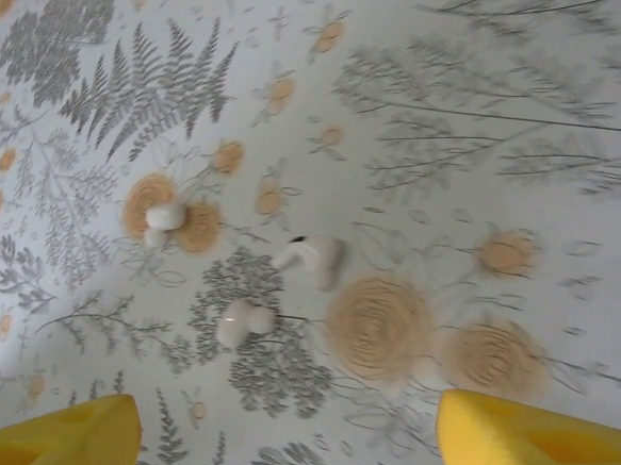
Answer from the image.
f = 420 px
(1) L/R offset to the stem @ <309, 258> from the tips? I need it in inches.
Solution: Right 0.4 in
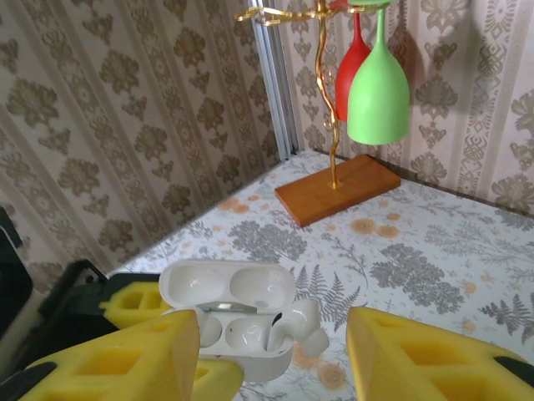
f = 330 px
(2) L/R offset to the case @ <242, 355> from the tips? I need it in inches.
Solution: Left 0.5 in
